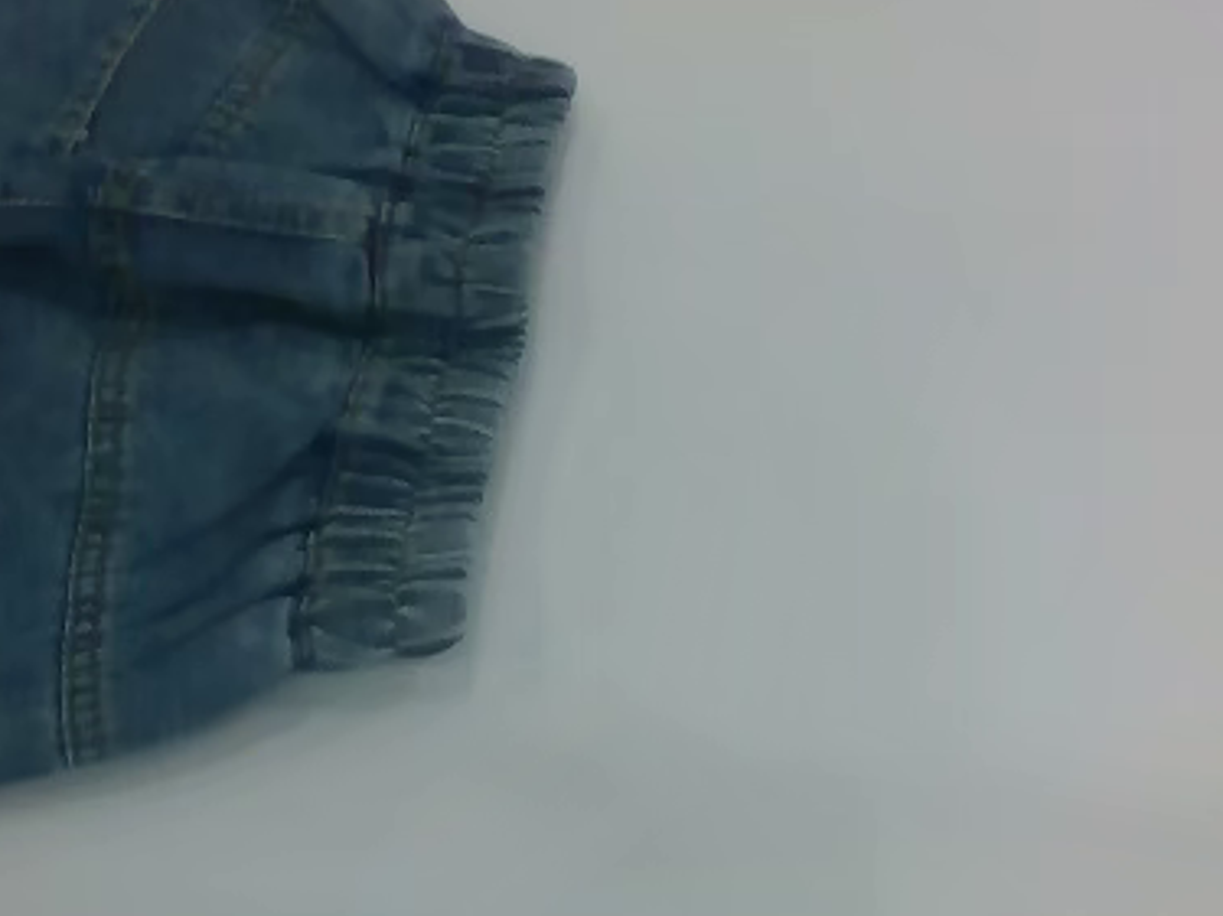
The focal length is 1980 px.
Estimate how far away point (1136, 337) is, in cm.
51.8
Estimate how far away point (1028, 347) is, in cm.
51.7
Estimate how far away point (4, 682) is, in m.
0.459
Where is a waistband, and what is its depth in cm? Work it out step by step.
Pixel: (432, 360)
Edges: (372, 345), (512, 375)
Span in the image = sqrt((512 - 372)**2 + (375 - 345)**2) = 143 px
Actual span ~ 3.6 cm
Distance from the camera = focal length * actual span / span in the image = 1980 * 3.6 / 143 = 49.8 cm
